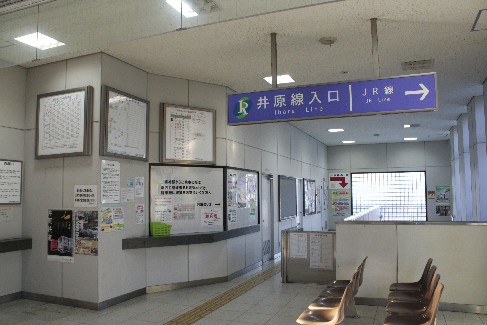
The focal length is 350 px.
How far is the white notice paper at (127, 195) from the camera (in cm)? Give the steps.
Opposite edges: (127, 187), (127, 202)
Actual span ≈ 19.9 cm
Span in pixels = 202 - 187 = 15 px
Depth = focal length · actual span / span in pixels = 350 · 19.9 / 15 = 464.3 cm
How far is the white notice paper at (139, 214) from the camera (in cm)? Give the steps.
Opposite edges: (139, 204), (140, 223)
Actual span ≈ 28.0 cm
Span in pixels = √((140 - 139)² + (223 - 204)²) = 19 px
Depth = focal length · actual span / span in pixels = 350 · 28.0 / 19 = 515.8 cm
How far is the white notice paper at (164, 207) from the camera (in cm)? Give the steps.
Opposite edges: (162, 196), (162, 222)
Actual span ≈ 38.4 cm
Span in pixels = 222 - 196 = 26 px
Depth = focal length · actual span / span in pixels = 350 · 38.4 / 26 = 516.9 cm
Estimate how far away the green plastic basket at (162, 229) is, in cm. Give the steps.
Opposite edges: (150, 227), (171, 226)
Actual span ≈ 31.0 cm
Span in pixels = √((171 - 150)² + (227 - 226)²) = 21 px
Depth = focal length · actual span / span in pixels = 350 · 31.0 / 21 = 516.7 cm
